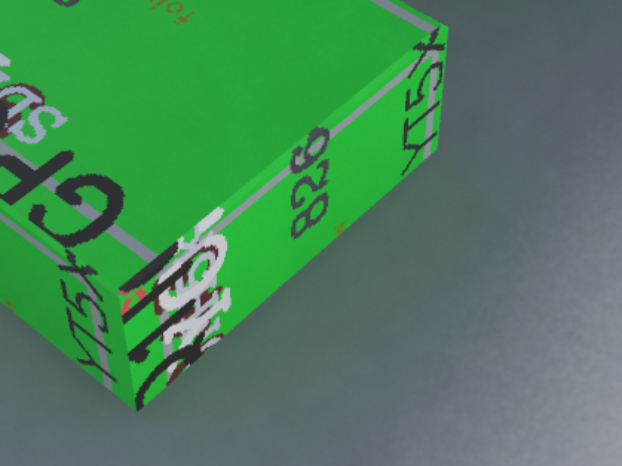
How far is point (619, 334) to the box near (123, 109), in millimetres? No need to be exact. Roughly 86 mm
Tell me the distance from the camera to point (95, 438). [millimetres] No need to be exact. Roughly 226 mm
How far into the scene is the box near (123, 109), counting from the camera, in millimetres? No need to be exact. Roughly 229 mm
